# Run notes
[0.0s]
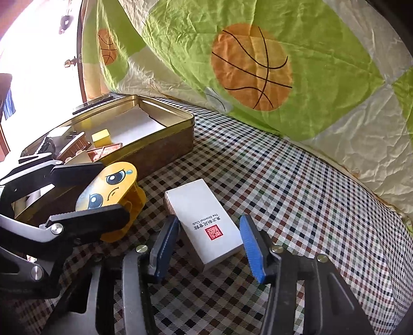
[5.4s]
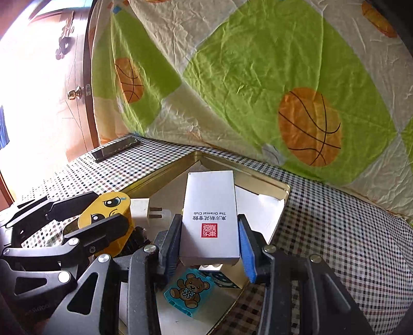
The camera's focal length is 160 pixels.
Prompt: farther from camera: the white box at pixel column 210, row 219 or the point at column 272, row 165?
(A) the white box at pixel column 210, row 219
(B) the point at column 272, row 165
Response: (B)

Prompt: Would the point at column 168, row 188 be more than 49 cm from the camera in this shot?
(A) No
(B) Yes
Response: (A)

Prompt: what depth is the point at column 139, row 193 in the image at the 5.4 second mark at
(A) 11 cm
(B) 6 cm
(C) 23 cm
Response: (C)

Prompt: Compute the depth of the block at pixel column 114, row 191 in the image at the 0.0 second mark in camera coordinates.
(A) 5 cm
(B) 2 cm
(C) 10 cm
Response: (C)

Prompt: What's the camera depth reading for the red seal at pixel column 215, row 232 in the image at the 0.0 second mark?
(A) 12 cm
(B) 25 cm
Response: (A)

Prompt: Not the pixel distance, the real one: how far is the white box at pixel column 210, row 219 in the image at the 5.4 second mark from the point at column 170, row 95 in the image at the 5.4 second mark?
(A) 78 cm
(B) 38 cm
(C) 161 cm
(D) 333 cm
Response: (B)

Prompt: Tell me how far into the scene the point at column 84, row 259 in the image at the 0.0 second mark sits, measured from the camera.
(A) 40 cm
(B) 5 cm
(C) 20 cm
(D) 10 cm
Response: (D)

